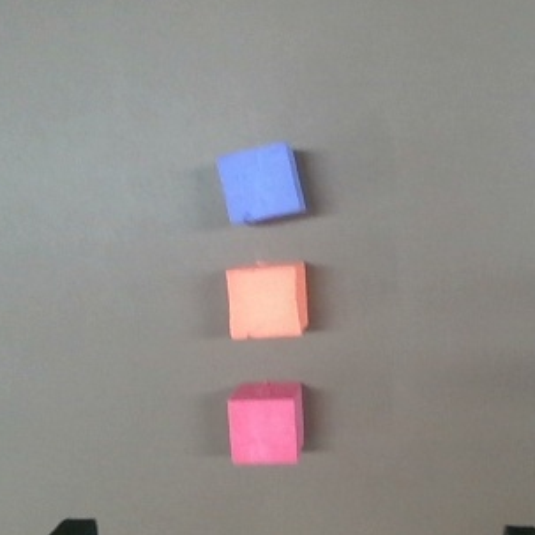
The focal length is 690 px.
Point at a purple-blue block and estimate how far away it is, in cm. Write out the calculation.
Pixel: (262, 191)
Opposite edges: (225, 192), (297, 176)
Apparent span = √((297 − 225)² + (192 − 176)²) = 74 px
True span ≈ 6.3 cm
Distance from the camera = focal length × true span / apparent span = 690 × 6.3 / 74 = 58.7 cm
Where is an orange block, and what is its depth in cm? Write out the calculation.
Pixel: (265, 290)
Opposite edges: (230, 303), (305, 298)
Apparent span = √((305 − 230)² + (303 − 298)²) = 75 px
True span ≈ 6.6 cm
Distance from the camera = focal length × true span / apparent span = 690 × 6.6 / 75 = 60.7 cm
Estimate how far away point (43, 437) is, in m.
0.682
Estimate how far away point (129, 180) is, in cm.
64.4
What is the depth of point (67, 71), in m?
0.632
